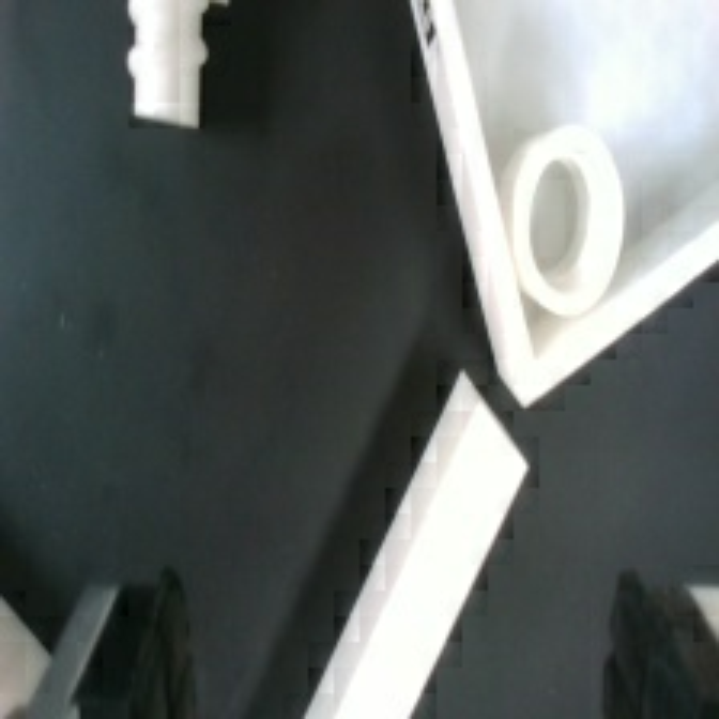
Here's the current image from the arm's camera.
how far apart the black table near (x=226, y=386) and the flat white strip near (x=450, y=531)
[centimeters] 8.8cm.
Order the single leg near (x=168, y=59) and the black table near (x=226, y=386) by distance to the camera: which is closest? The single leg.
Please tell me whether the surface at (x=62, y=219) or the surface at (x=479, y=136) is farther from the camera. The surface at (x=62, y=219).
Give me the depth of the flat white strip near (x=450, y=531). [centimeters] 16.8cm.
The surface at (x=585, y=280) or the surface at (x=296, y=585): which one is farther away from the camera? The surface at (x=296, y=585).
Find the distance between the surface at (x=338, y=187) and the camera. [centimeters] 18.4cm.
